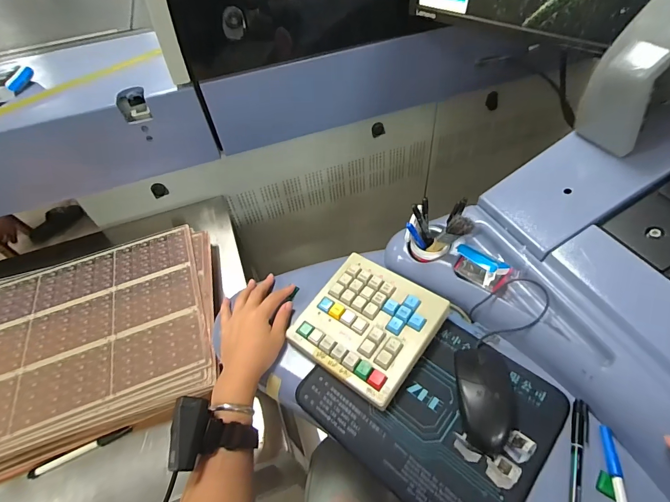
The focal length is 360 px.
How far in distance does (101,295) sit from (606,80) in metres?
0.830

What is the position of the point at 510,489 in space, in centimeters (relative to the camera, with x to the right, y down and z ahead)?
(17.7, 24.0, 36.5)

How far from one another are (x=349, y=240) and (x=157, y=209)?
55.0 centimetres

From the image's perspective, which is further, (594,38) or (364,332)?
(594,38)

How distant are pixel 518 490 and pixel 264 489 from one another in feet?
1.561

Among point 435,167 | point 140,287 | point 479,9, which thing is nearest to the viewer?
point 479,9

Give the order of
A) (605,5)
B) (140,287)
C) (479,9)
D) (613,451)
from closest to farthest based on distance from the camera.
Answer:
1. (613,451)
2. (605,5)
3. (479,9)
4. (140,287)

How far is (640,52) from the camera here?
0.379 m

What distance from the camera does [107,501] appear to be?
493mm

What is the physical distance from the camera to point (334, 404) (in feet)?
1.444

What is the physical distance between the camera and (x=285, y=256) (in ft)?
3.445

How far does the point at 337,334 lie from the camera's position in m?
0.470

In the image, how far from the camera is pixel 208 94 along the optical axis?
0.660 metres

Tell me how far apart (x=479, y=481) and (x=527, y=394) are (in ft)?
0.373

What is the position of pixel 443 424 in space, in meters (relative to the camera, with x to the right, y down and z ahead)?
(0.123, 0.195, 0.408)

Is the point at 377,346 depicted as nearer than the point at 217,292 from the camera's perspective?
Yes

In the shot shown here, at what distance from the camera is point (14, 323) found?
0.642 metres

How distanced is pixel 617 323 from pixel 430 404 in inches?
8.60

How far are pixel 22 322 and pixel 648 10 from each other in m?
0.988

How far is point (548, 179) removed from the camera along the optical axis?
0.496 meters

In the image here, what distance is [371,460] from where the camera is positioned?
1.323 feet

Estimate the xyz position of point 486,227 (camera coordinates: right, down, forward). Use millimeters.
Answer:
(210, -33, 506)
